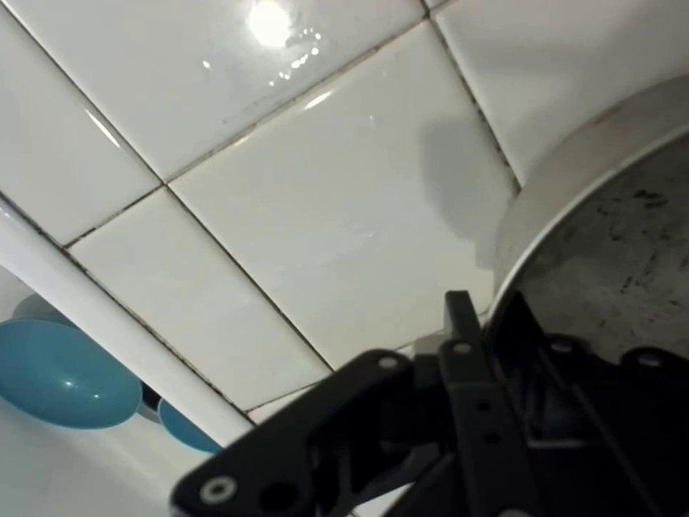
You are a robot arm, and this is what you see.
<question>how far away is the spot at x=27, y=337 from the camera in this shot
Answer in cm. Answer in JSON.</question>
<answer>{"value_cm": 49.8}</answer>
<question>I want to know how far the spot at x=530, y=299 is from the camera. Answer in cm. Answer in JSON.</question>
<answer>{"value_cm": 19.5}</answer>
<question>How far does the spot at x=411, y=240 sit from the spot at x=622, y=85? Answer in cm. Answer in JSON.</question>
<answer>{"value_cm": 8.7}</answer>
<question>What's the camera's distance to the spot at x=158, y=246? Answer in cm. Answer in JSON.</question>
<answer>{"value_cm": 21.6}</answer>
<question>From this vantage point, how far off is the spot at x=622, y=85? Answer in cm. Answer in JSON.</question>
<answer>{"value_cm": 15.7}</answer>
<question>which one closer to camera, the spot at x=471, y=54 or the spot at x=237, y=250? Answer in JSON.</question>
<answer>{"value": "spot at x=471, y=54"}</answer>
